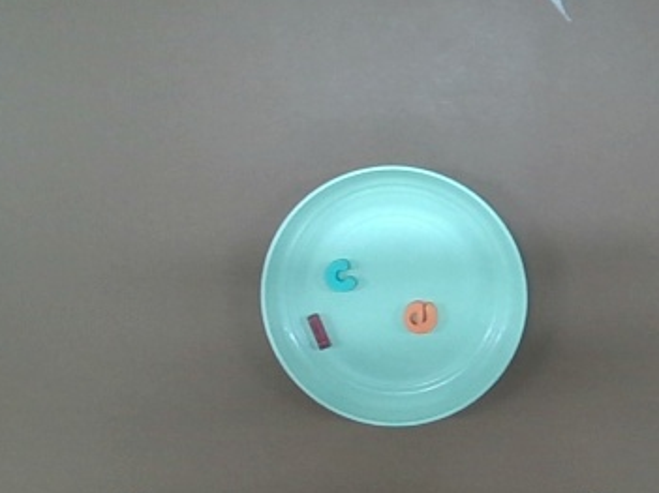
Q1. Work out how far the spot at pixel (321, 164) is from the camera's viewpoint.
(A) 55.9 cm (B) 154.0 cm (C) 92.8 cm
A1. (A)

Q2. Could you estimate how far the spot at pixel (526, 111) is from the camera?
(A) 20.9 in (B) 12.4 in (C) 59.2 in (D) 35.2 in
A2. (A)

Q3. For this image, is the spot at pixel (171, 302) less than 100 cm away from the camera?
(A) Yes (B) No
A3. (A)

